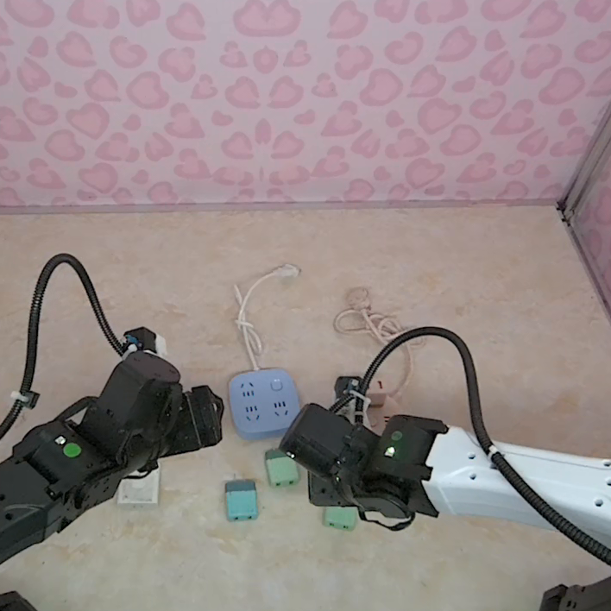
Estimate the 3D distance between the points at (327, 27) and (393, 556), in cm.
76.4
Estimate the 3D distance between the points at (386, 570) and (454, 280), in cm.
51.1
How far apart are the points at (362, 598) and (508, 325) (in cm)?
50.5
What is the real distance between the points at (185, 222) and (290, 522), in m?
0.57
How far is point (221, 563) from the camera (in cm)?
83.0
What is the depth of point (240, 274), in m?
1.13
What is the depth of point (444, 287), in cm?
110.9
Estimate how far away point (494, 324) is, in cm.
106.6
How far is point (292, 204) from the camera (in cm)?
126.1
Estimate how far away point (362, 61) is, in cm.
103.8
